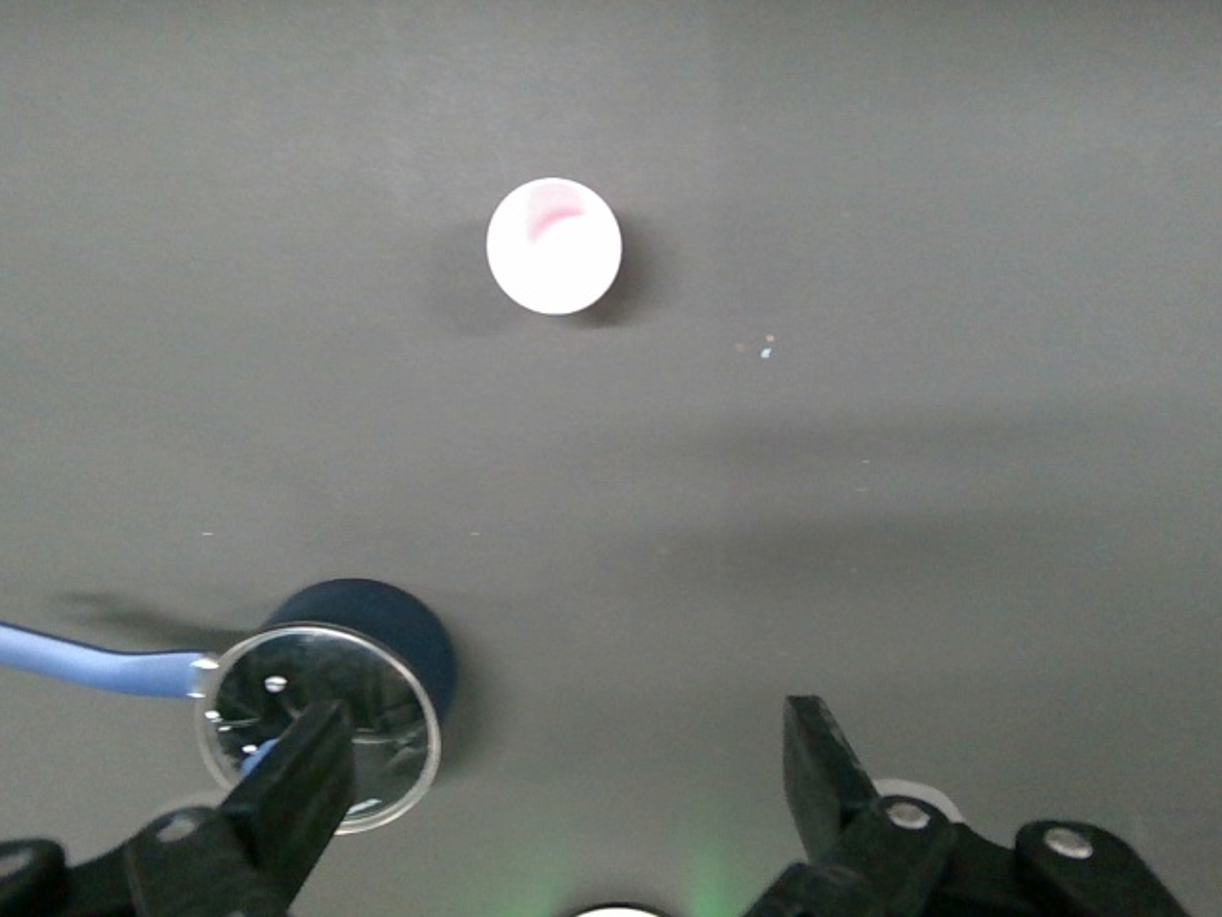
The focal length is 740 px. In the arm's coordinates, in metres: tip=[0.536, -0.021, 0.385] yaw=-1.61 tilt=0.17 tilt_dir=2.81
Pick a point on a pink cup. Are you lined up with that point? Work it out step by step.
Pink cup: at (554, 245)
Spot straight below the gripper: (628, 420)
Gap right in the picture ≈ -0.048 m
Gap up in the picture ≈ 0.123 m
Picture right, in the arm's axes = (cos(yaw), sin(yaw)) = (cos(-1.61), sin(-1.61)) = (-0.039, -0.999)
Picture up, in the arm's axes = (-sin(yaw), cos(yaw)) = (0.999, -0.039)
Move = gap right * picture right + gap up * picture up = -0.048 * (-0.039, -0.999) + 0.123 * (0.999, -0.039) = (0.125, 0.043) m
New position = tip + move = (0.536, -0.021) + (0.125, 0.043) = (0.661, 0.022) m
Length of the move = sqrt(0.125^2 + 0.043^2) = 0.132 m
Lined up (within 0.02 m)? 0.132 >= 0.02, so no
